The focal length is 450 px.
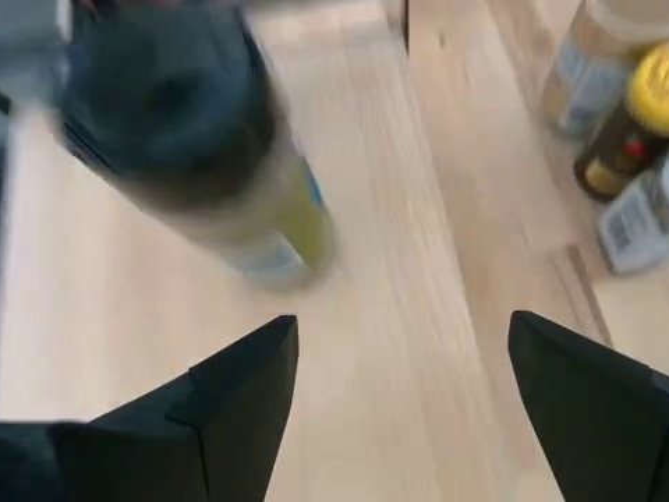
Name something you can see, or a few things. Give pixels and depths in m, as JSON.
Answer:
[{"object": "dark-lidded jar", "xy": [198, 140], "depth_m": 0.086}]

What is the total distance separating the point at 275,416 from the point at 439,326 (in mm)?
98

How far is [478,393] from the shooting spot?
160 millimetres

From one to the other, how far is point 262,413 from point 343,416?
0.303 ft

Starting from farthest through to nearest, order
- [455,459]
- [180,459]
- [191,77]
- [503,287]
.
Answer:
[503,287]
[455,459]
[191,77]
[180,459]

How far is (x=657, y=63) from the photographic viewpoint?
0.762 feet

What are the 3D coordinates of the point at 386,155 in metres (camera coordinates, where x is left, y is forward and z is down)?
(-0.023, 0.197, -0.042)

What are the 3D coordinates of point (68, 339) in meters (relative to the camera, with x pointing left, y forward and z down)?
(0.109, 0.194, 0.037)

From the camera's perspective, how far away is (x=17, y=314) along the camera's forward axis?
201 mm

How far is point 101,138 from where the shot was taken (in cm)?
8.7

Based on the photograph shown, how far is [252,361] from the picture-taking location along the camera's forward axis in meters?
0.079

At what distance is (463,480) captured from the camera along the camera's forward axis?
0.499 ft

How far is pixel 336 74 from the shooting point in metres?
0.215

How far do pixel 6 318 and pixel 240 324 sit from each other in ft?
0.342

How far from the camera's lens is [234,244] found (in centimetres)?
12.4

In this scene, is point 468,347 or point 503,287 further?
point 503,287

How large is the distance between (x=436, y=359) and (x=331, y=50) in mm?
153

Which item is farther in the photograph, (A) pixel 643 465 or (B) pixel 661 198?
(B) pixel 661 198
